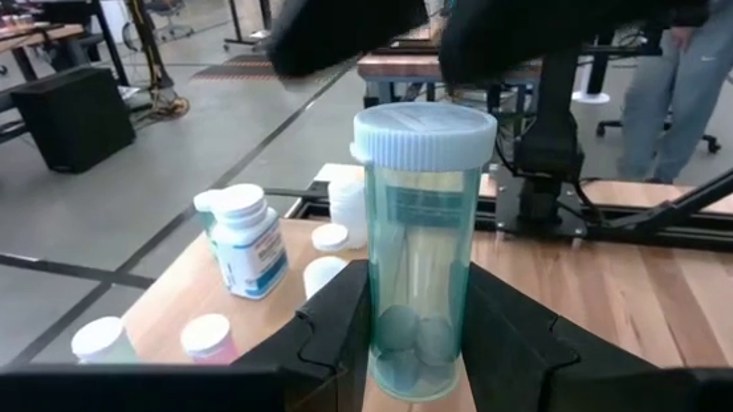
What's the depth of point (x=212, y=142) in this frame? 319 cm.
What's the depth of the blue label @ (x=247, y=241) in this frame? 33 cm.
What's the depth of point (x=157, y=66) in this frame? 411 cm.
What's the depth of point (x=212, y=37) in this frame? 566 cm.
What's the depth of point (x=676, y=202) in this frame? 56 cm.
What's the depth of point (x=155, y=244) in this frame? 214 cm.
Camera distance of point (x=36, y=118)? 278 cm.
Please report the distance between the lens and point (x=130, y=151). 316 cm.
